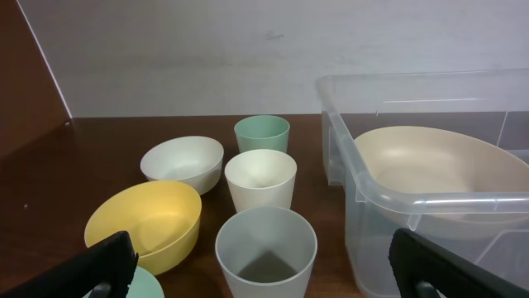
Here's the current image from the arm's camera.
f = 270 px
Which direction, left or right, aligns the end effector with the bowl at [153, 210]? Left.
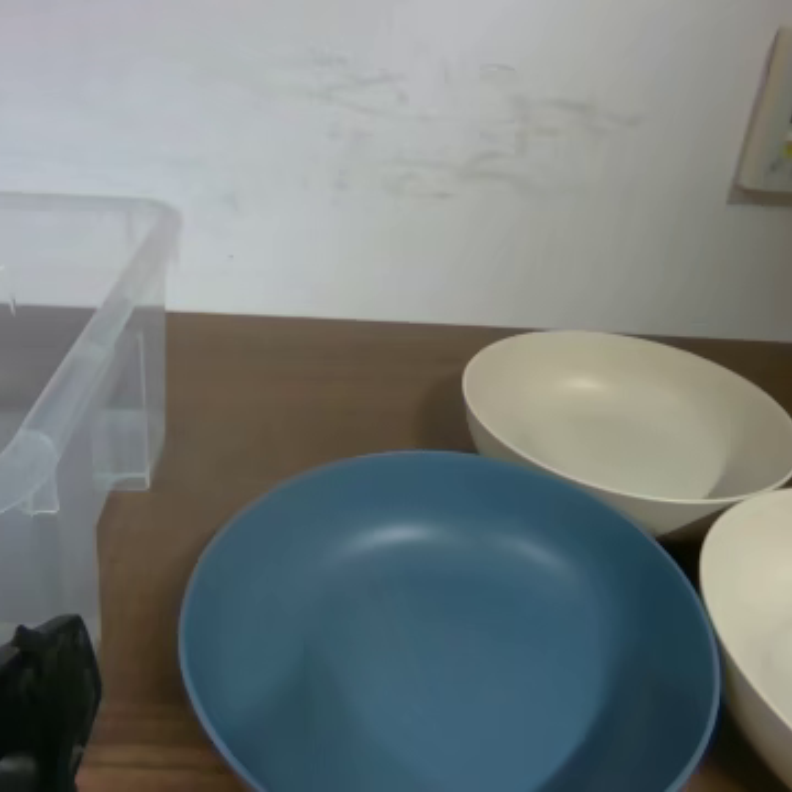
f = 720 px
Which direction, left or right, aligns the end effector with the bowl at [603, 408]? Right.
